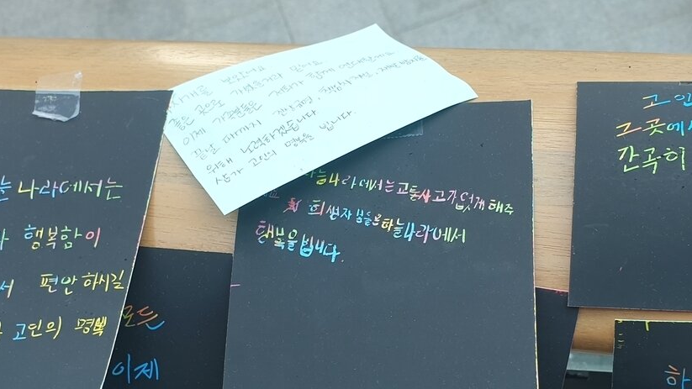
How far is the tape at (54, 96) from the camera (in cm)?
36.5
